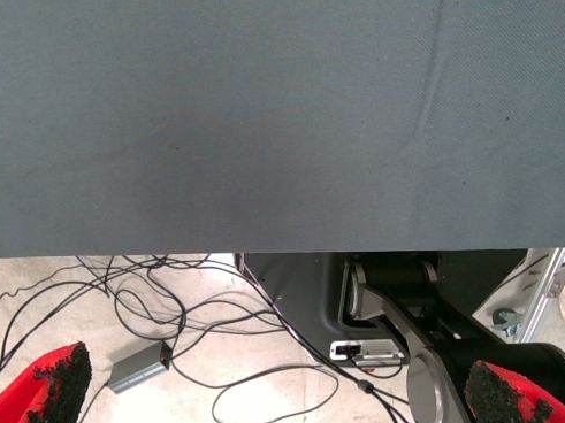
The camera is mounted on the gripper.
Based on the photo, the length of the small grey box is estimated at 0.7 ft.
The width of the small grey box is 0.3 ft.
